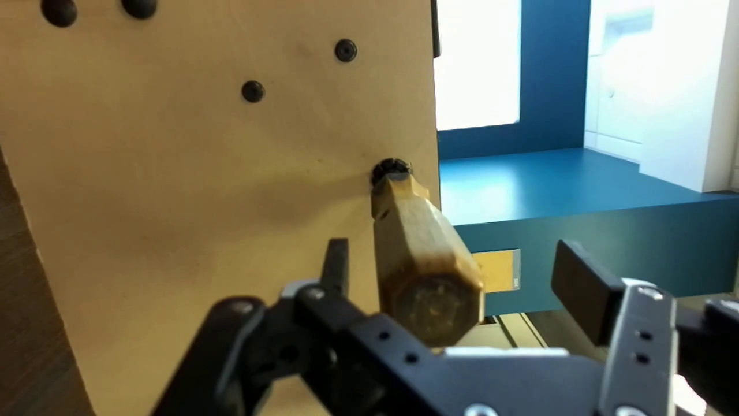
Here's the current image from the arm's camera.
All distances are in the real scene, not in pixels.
The distance from the point at [420, 45] to the point at [677, 198] is 260 centimeters.
In this image, the depth of the point at [421, 155] is roughly 30 centimeters.
In this image, the depth of the point at [444, 341] is roughly 14 centimeters.
Going straight from the point at [421, 155] to the point at [359, 81] covers 7 centimeters.
